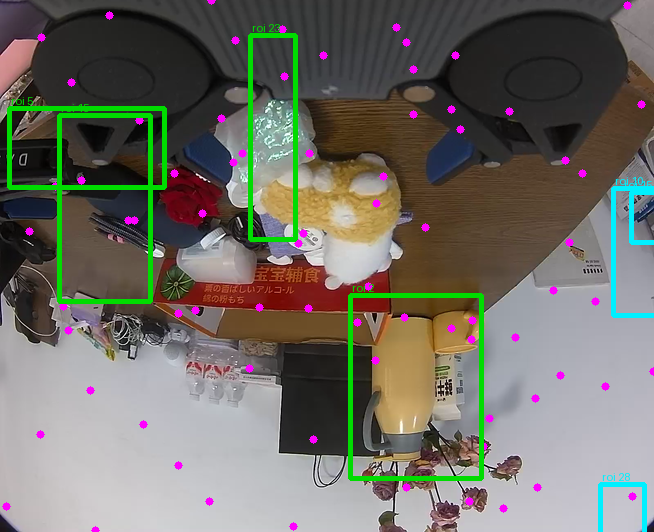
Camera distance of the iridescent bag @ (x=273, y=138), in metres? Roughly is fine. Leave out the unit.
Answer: 0.16
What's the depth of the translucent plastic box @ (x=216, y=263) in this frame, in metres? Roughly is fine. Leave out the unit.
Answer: 0.33
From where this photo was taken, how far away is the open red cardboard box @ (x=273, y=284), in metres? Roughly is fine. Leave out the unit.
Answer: 0.38
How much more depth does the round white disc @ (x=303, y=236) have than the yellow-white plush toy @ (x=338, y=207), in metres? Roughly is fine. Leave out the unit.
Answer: 0.09
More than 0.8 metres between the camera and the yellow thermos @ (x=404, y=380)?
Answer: no
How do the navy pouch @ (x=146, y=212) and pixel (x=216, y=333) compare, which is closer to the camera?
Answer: navy pouch @ (x=146, y=212)
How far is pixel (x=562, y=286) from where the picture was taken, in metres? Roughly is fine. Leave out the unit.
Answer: 0.86
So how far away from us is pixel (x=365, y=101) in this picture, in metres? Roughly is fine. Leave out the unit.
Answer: 0.18
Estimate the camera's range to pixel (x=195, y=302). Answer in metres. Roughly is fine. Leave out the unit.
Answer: 0.37
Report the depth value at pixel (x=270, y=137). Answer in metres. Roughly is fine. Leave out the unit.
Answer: 0.16
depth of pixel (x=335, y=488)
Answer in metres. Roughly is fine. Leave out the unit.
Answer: 0.67
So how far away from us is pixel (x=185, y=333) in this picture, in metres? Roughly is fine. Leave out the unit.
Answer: 0.85
